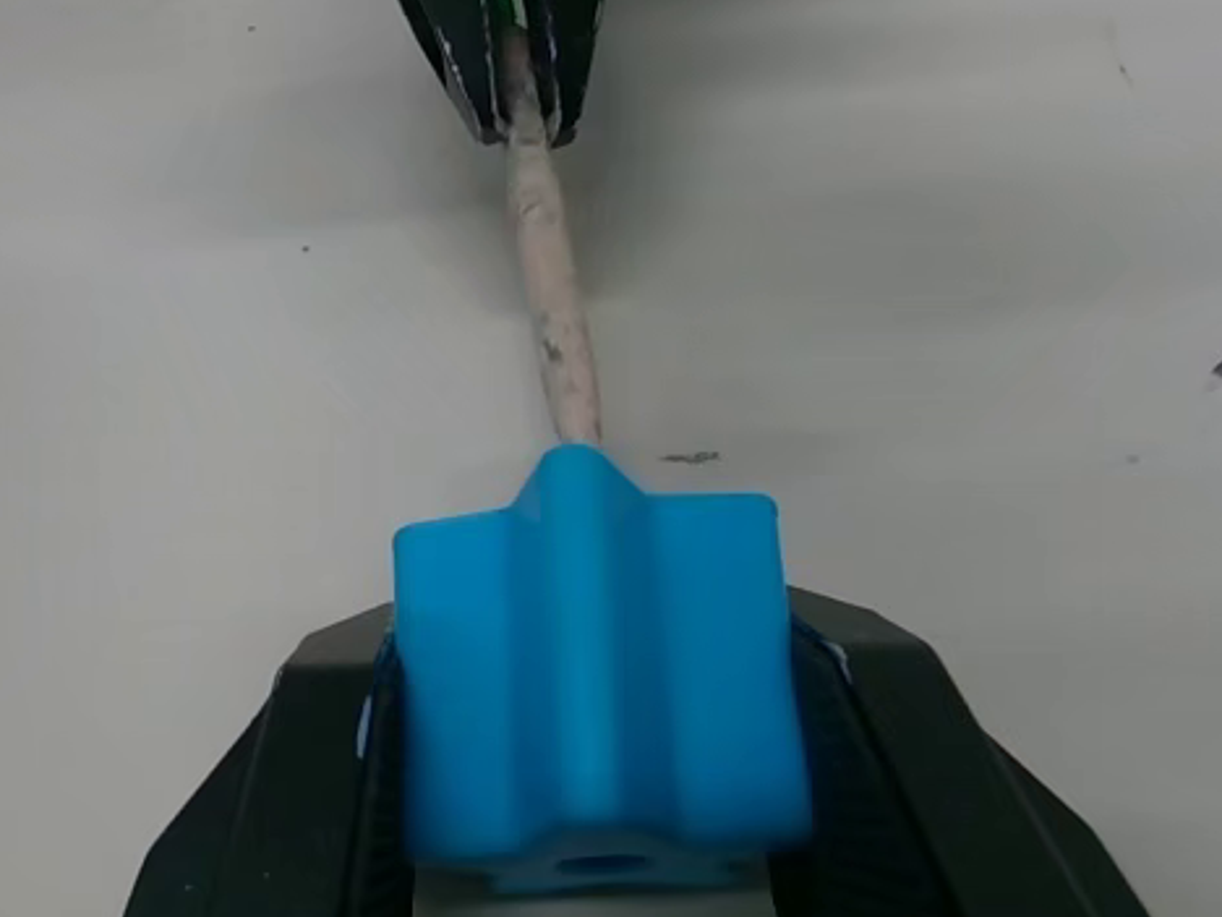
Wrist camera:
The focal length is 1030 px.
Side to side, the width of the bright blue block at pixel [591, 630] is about 2.9cm.
